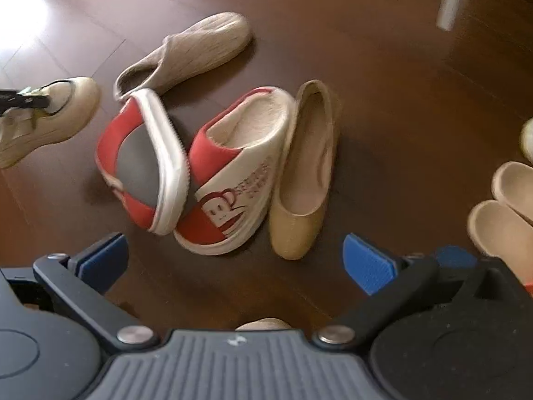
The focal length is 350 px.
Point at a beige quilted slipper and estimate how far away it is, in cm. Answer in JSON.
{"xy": [218, 37], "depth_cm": 55.2}
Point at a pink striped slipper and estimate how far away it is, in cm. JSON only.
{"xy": [515, 185], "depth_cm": 36.1}
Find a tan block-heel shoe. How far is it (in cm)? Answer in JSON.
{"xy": [302, 185], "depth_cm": 44.6}
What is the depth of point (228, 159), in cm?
41.8
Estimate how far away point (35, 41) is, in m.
0.836
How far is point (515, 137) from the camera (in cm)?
39.6
